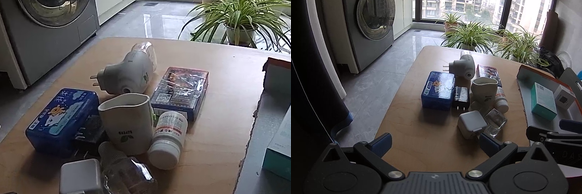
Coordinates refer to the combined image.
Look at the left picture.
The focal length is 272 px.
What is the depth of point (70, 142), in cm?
28.1
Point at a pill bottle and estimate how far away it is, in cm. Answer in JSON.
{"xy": [168, 140], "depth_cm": 26.3}
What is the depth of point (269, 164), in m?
0.26
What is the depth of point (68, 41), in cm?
117.6
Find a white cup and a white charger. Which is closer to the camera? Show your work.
White cup: at (128, 128), depth ≈ 25.8 cm
White charger: at (81, 177), depth ≈ 23.4 cm
Compare the depths: 23.4 < 25.8
Closer to the camera: white charger
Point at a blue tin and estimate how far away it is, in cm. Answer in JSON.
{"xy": [60, 122], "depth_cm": 28.2}
